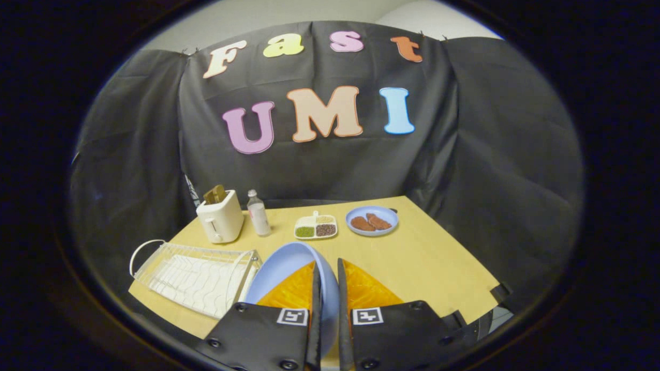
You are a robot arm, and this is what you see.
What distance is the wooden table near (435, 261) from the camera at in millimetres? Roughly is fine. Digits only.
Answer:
399
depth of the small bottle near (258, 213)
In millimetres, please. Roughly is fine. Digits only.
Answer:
562
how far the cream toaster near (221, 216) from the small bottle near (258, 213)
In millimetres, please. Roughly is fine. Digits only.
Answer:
139
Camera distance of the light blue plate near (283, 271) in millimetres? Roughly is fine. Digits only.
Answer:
200
